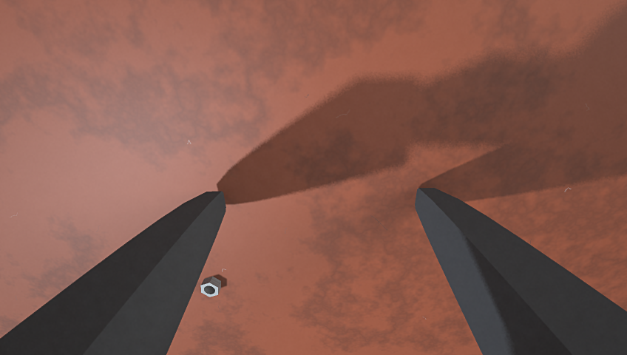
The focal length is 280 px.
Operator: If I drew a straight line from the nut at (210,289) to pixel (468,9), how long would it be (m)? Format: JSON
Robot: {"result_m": 0.18}
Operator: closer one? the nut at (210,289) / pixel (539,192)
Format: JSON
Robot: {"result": "pixel (539,192)"}
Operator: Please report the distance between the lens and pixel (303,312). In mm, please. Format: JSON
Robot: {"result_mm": 170}
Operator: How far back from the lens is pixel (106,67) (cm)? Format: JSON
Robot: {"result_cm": 11}
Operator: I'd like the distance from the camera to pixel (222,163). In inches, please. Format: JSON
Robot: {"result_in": 5}
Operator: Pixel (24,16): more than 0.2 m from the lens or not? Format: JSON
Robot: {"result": false}
